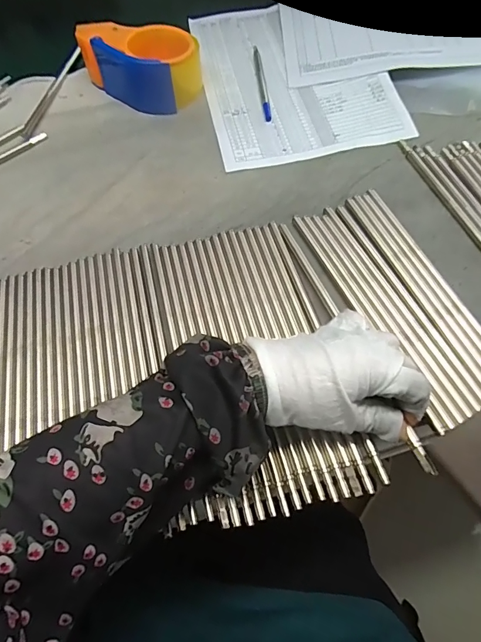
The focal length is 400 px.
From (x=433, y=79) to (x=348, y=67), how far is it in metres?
0.098

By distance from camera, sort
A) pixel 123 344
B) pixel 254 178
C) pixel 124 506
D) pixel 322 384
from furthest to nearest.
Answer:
pixel 254 178
pixel 123 344
pixel 322 384
pixel 124 506

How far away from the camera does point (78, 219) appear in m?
0.397

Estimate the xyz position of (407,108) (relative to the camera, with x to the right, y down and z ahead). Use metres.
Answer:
(0.186, -0.236, 0.447)

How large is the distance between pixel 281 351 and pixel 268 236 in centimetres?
15.5

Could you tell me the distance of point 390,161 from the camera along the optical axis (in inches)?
16.09

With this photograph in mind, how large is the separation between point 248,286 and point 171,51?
0.303 m

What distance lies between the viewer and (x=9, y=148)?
18.05 inches

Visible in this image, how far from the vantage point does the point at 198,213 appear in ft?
1.295

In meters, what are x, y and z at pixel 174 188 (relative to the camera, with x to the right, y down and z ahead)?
(-0.067, -0.135, 0.411)

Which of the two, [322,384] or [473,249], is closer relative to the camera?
[322,384]

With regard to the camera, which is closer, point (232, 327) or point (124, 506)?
point (124, 506)

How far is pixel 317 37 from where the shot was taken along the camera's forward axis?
1.675ft

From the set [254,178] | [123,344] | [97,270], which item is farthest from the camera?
[254,178]

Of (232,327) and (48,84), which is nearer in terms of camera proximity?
(232,327)

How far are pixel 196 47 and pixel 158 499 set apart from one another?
47.8cm

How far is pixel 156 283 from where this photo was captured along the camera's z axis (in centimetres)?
35.4

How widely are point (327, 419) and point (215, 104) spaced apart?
15.93 inches

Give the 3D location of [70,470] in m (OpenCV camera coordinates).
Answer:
(-0.082, 0.072, 0.194)

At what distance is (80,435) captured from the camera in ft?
0.675

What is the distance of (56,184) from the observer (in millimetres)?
423

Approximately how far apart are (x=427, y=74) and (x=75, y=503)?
55.1cm

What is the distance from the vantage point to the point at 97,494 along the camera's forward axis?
0.197 meters
